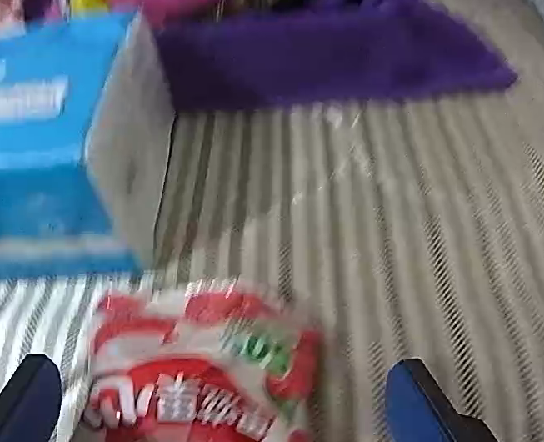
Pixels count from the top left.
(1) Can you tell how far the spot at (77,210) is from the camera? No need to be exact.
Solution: roughly 13 cm
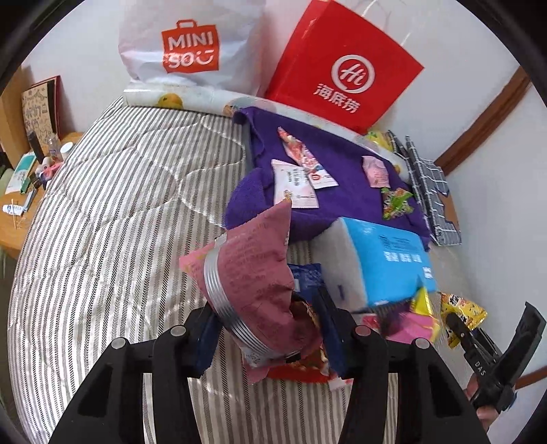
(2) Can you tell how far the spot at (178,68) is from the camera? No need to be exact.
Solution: roughly 22 cm
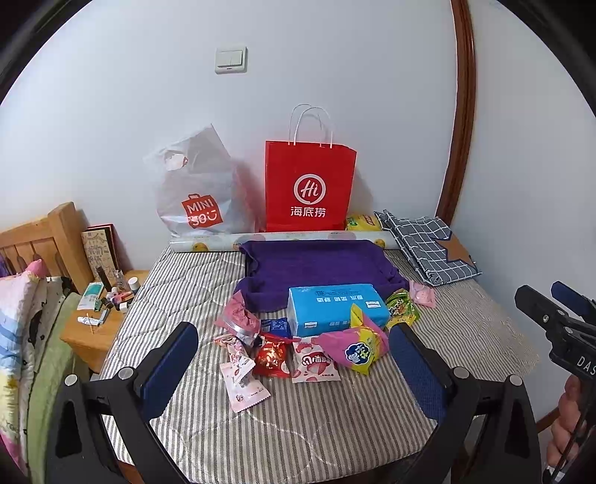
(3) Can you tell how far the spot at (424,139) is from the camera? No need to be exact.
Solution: roughly 63 cm
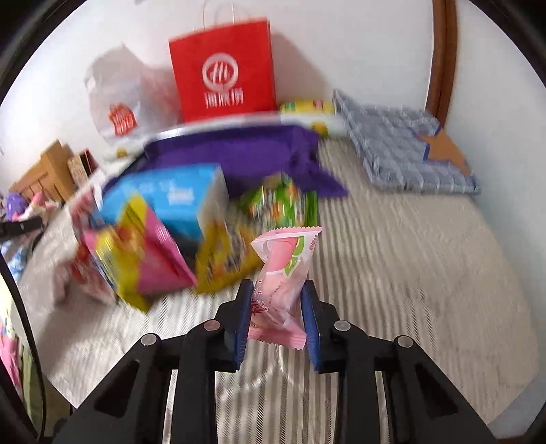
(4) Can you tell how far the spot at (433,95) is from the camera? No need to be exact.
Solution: roughly 38 cm
